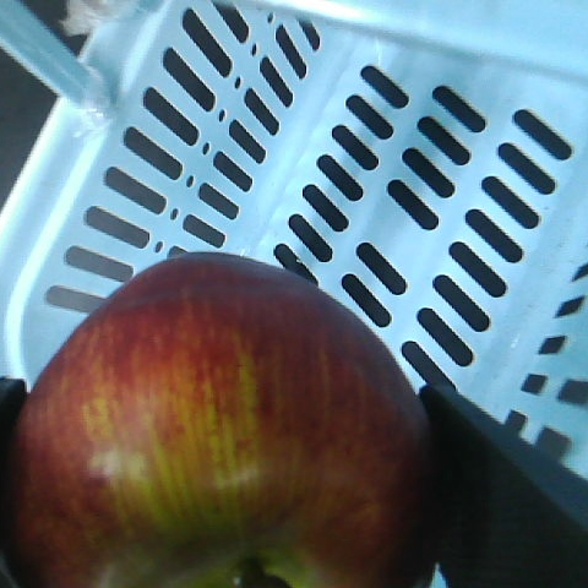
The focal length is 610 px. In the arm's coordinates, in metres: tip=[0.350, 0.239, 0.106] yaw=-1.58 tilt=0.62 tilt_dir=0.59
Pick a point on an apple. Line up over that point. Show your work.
Apple: at (222, 431)
Going straight down, the gripper lands at: (229, 426)
Error right in the picture ≈ 0.013 m
Error up in the picture ≈ 0.004 m
Picture right, in the arm's axes = (cos(yaw), sin(yaw)) = (cos(-1.58), sin(-1.58)) = (-0.009, -1.000)
Picture up, in the arm's axes = (-sin(yaw), cos(yaw)) = (1.000, -0.009)
Move = error right * picture right + error up * picture up = 0.013 * (-0.009, -1.000) + 0.004 * (1.000, -0.009) = (0.004, -0.013) m
Goal = tip + move = (0.350, 0.239) + (0.004, -0.013) = (0.354, 0.226) m
Length of the move = sqrt(0.004^2 + (-0.013)^2) = 0.014 m
Lined up to begin with (within 0.02 m)? 0.014 < 0.02, so yes
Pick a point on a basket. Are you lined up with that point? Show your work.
Basket: at (418, 162)
Going straight down, the gripper lands at: (229, 426)
Error right in the picture ≈ 0.028 m
Error up in the picture ≈ 0.108 m
Picture right, in the arm's axes = (cos(yaw), sin(yaw)) = (cos(-1.58), sin(-1.58)) = (-0.009, -1.000)
Picture up, in the arm's axes = (-sin(yaw), cos(yaw)) = (1.000, -0.009)
Move = error right * picture right + error up * picture up = 0.028 * (-0.009, -1.000) + 0.108 * (1.000, -0.009) = (0.108, -0.029) m
Goal = tip + move = (0.350, 0.239) + (0.108, -0.029) = (0.458, 0.210) m
Length of the move = sqrt(0.108^2 + (-0.029)^2) = 0.112 m
Lined up (within 0.02 m)? 0.112 >= 0.02, so no
